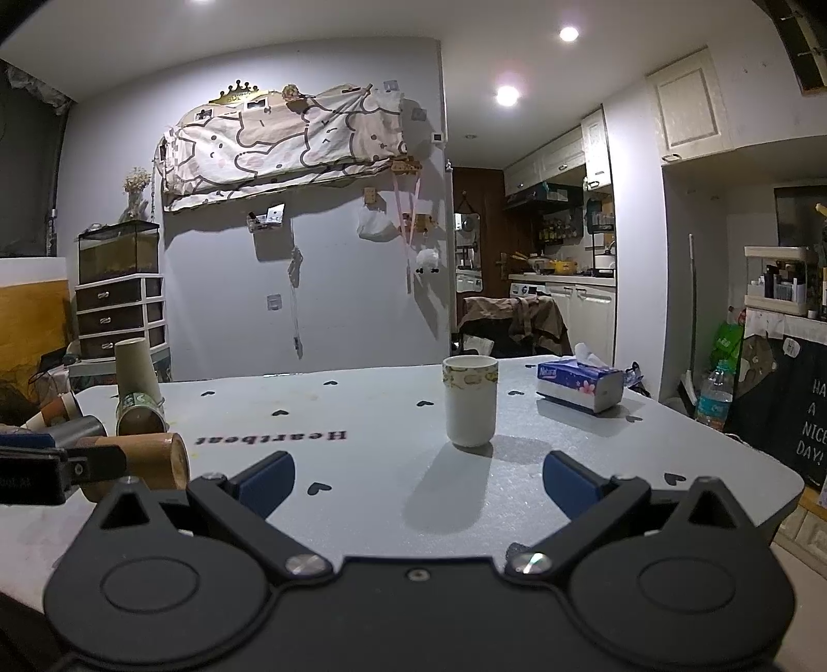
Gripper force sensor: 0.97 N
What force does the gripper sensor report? The gripper force sensor reports 0.97 N.
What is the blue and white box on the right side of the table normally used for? Dispensing tissues
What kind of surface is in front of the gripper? It is a white tabletop decorated with small dark hearts.
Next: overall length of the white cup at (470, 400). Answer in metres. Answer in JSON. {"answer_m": 0.114}
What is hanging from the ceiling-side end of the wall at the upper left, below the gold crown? A patterned cloth
